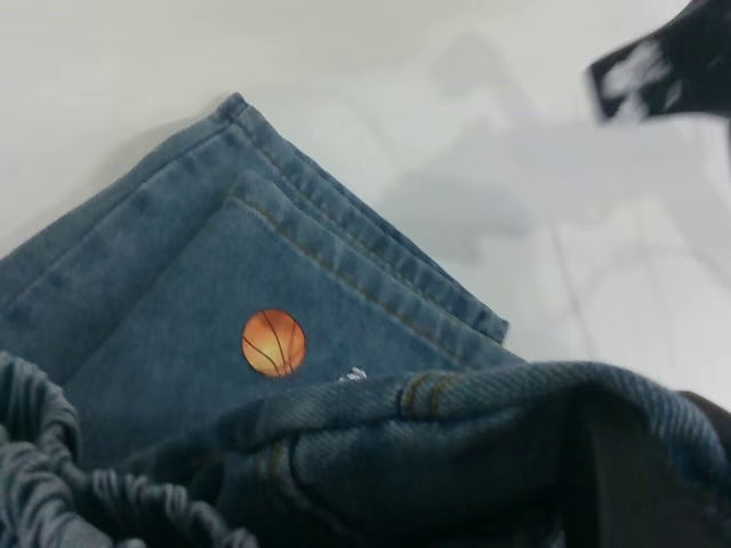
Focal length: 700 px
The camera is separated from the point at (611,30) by 48.9 cm.
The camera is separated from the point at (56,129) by 29.4 cm.
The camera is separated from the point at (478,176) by 38.7 cm.
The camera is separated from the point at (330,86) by 36.0 cm.
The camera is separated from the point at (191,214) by 28.8 cm.
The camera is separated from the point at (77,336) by 25.4 cm.
